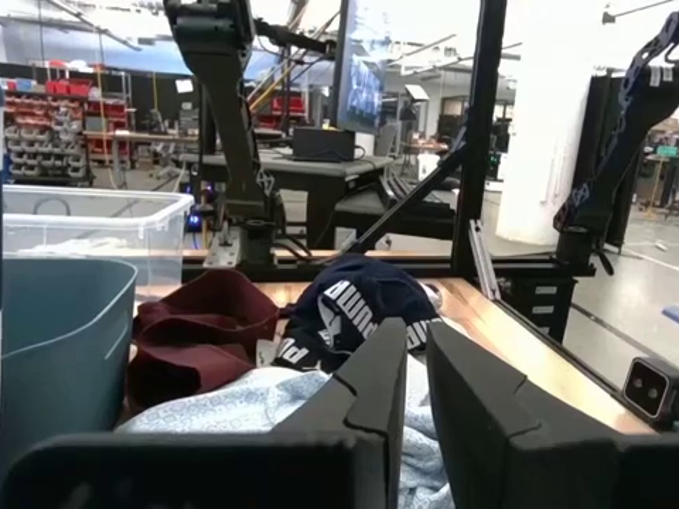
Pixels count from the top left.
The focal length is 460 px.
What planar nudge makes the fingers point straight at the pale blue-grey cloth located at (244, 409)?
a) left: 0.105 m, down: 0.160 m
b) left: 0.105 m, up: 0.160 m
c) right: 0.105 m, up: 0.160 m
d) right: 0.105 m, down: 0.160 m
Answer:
a
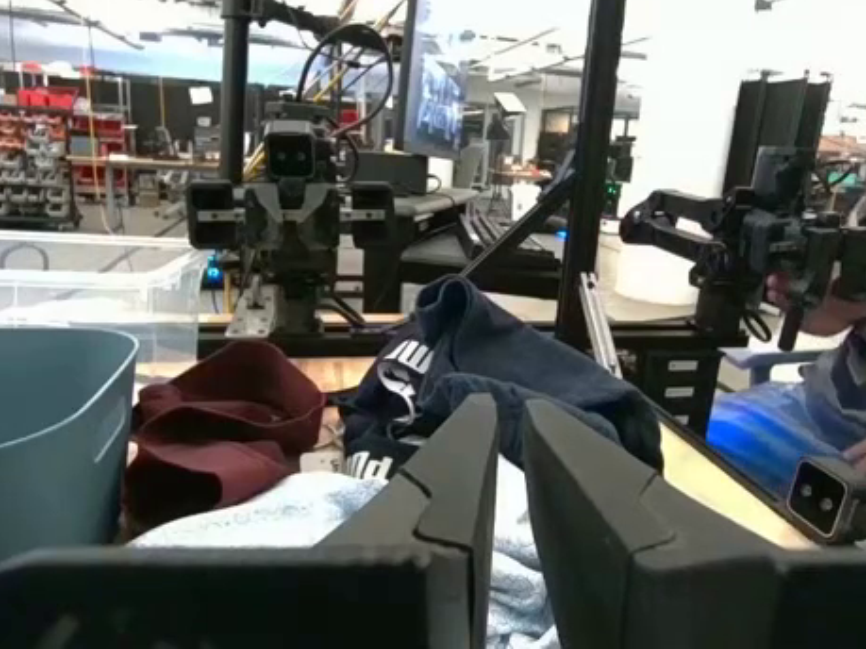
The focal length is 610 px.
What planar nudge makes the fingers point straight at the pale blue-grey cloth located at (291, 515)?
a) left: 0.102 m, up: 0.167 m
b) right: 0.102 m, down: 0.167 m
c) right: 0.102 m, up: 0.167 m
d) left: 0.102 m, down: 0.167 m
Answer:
d
